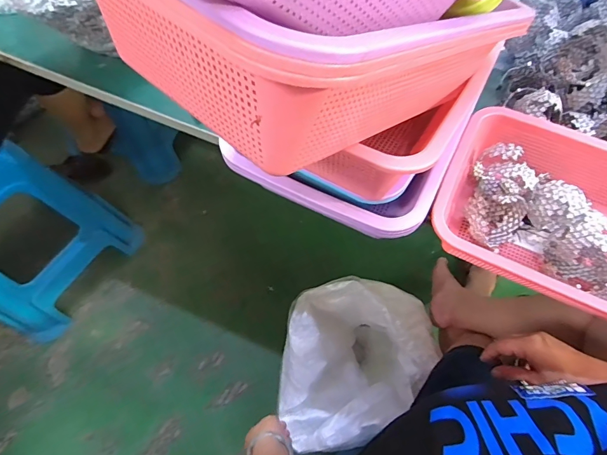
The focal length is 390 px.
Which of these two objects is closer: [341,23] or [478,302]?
[341,23]

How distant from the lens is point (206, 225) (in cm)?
124.1

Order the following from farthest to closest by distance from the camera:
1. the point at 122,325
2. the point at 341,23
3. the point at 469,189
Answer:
1. the point at 122,325
2. the point at 469,189
3. the point at 341,23

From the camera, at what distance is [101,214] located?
1094 millimetres

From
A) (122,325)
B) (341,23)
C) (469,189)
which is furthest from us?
(122,325)

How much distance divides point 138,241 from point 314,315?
692 mm

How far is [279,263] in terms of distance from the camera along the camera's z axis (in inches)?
47.03

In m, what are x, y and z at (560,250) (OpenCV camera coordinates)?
(0.270, 0.024, 0.382)

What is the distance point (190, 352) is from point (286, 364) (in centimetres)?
42.6

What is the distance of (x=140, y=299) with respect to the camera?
115.3 centimetres

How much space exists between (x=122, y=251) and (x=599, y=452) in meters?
1.19

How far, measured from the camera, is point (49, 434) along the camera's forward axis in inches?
39.51

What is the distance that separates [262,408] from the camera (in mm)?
1034

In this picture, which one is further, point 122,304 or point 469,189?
point 122,304

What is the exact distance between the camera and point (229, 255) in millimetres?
1222

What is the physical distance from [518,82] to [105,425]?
1.17m

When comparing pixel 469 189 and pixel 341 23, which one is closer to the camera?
pixel 341 23

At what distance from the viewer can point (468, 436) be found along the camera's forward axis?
0.25m

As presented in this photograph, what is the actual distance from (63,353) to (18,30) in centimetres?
82.1

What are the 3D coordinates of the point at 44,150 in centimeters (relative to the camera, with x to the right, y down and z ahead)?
(-81.9, -24.2, 130.8)

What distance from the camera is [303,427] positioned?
752 mm

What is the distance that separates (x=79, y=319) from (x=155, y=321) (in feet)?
0.69

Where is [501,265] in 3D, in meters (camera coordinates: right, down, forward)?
(0.182, 0.036, 0.339)
